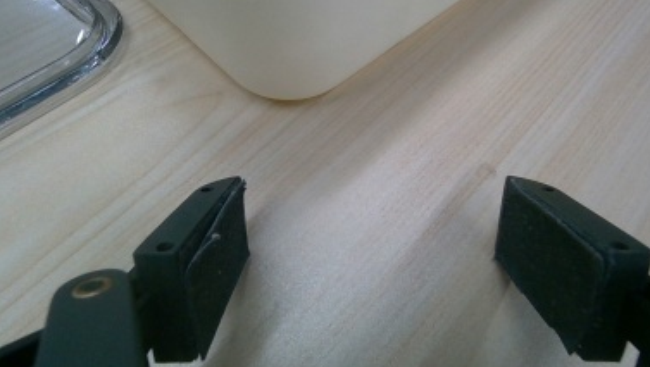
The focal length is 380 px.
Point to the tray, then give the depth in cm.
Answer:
(299, 30), 10.4 cm

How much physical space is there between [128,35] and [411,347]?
151 millimetres

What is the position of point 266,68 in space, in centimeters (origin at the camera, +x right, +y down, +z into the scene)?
(-1.8, -3.6, 11.7)

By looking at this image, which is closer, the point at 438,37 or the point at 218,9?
the point at 218,9

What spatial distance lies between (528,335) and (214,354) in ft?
0.259

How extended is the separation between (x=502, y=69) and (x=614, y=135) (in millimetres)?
44

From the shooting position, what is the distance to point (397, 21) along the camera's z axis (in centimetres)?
12.9

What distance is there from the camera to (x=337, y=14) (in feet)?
0.347

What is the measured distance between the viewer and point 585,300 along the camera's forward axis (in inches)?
2.36

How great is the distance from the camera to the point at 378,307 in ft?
0.320

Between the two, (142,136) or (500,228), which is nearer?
(500,228)

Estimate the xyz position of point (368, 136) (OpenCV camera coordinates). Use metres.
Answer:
(0.014, -0.015, 0.124)

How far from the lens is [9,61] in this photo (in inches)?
5.61

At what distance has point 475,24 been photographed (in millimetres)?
151

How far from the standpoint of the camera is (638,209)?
11.0 cm

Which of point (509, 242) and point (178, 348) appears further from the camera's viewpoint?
point (509, 242)

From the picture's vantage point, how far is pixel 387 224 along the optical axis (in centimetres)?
10.9
